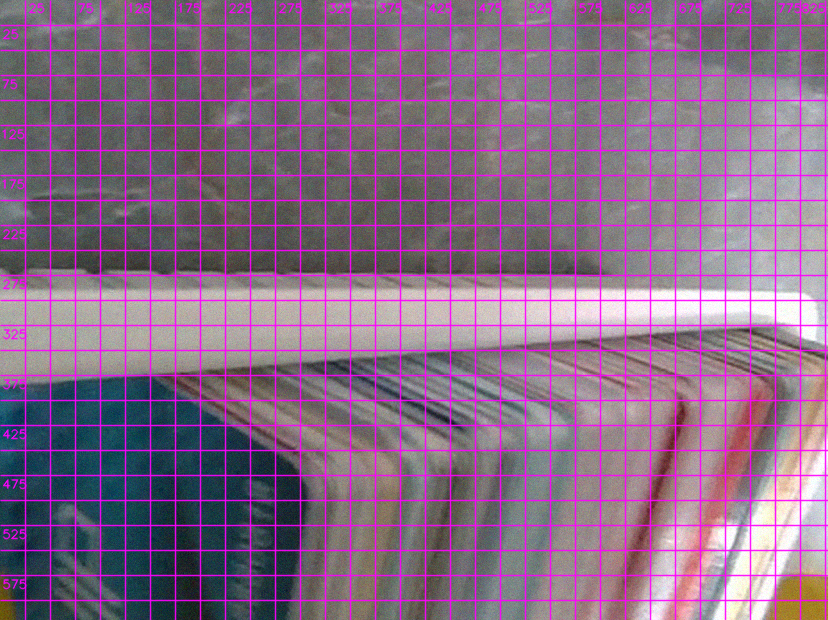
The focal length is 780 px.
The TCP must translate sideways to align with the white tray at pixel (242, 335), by 0.014 meters to the left.
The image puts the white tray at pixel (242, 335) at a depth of 0.072 meters.
